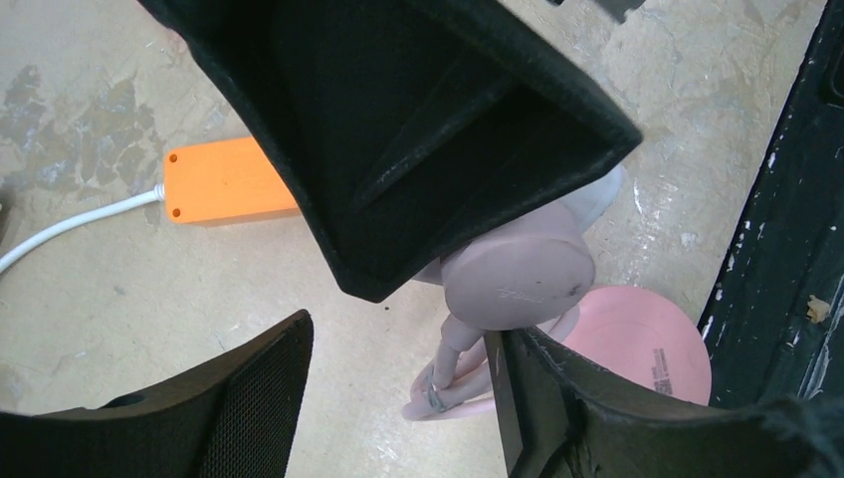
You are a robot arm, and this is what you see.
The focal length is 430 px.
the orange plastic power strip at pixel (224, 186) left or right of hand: left
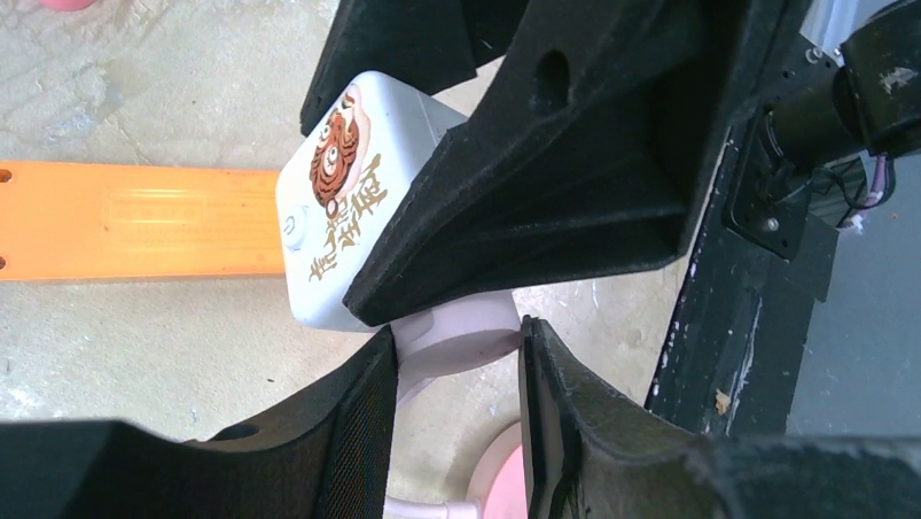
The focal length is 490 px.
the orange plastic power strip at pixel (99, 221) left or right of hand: left
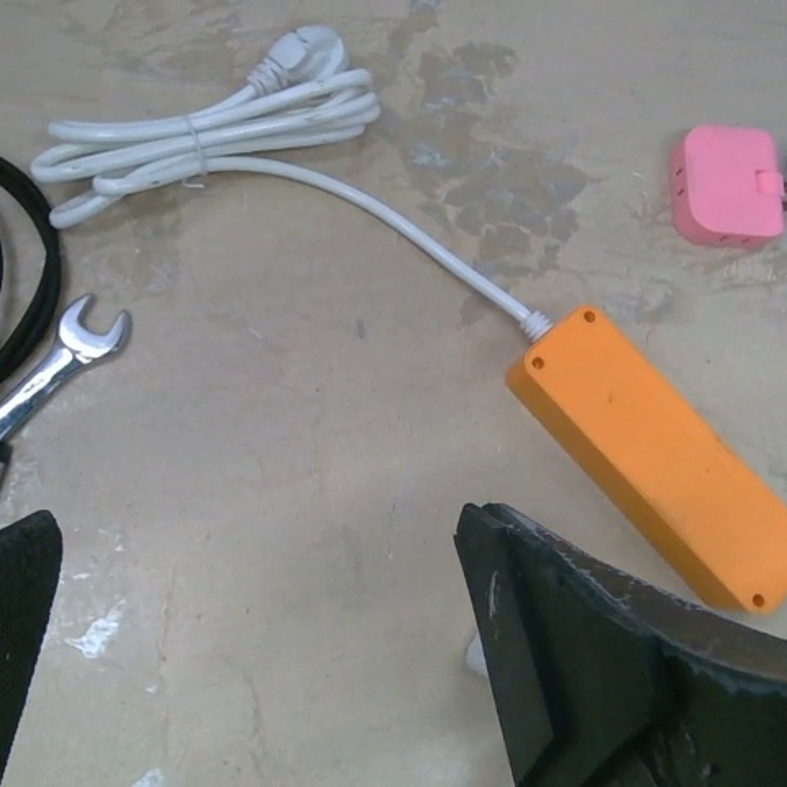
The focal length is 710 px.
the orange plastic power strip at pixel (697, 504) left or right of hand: right
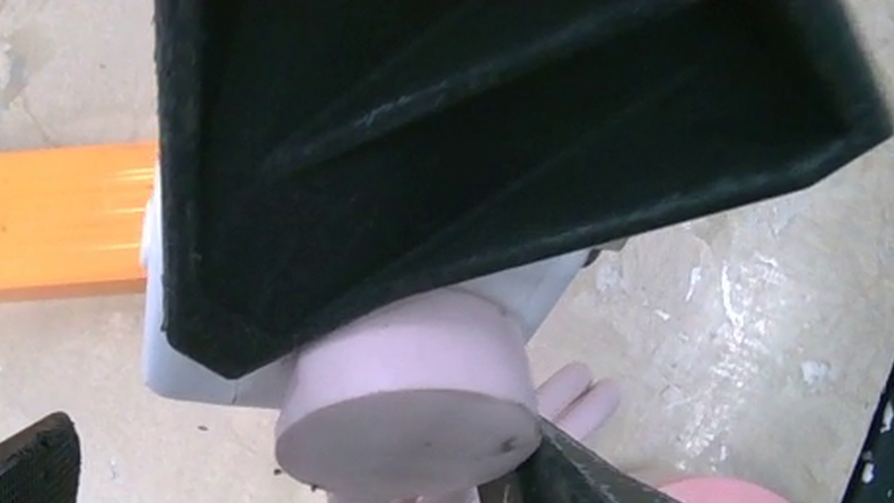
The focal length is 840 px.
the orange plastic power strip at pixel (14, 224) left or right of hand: left
